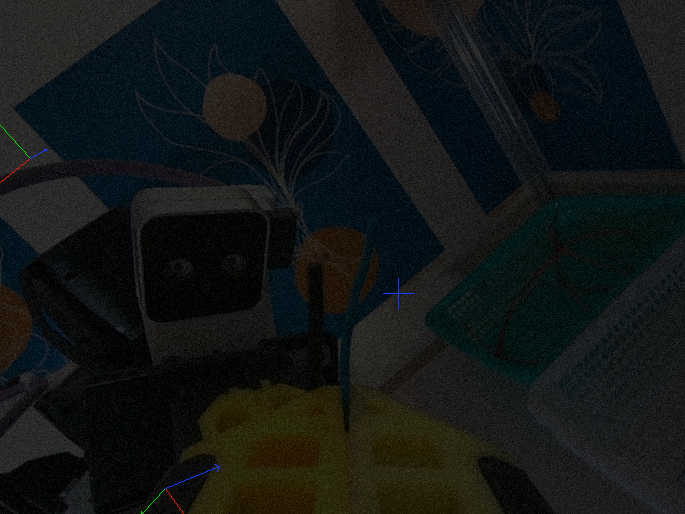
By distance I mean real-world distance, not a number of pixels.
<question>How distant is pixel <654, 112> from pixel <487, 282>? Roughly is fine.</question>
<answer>roughly 336 millimetres</answer>
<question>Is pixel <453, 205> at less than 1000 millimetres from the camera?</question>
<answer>yes</answer>
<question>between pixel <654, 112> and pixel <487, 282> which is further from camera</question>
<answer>pixel <487, 282></answer>
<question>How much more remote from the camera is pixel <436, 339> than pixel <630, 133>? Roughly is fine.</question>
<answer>roughly 245 millimetres</answer>
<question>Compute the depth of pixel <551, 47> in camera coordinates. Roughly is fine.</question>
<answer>roughly 613 millimetres</answer>
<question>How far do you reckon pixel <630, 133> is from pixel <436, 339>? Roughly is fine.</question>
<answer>roughly 480 millimetres</answer>
